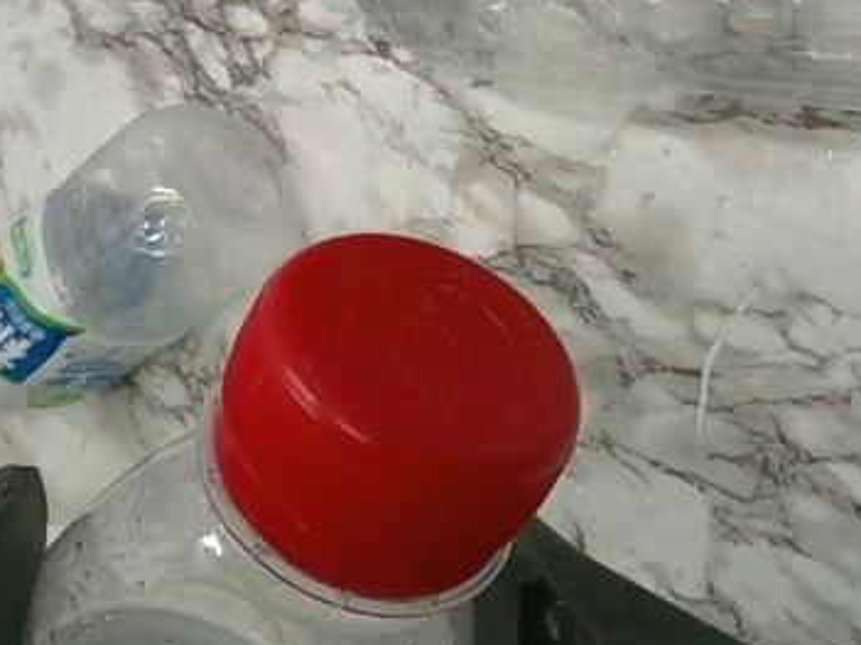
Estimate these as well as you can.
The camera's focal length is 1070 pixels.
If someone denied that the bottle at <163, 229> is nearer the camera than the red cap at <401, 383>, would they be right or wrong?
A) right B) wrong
A) right

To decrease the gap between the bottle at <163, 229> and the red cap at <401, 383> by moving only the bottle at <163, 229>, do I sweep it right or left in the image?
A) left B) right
B) right

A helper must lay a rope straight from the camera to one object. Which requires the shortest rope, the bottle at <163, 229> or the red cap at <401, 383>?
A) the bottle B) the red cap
B) the red cap

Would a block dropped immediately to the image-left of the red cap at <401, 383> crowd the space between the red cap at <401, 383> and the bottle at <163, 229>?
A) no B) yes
B) yes

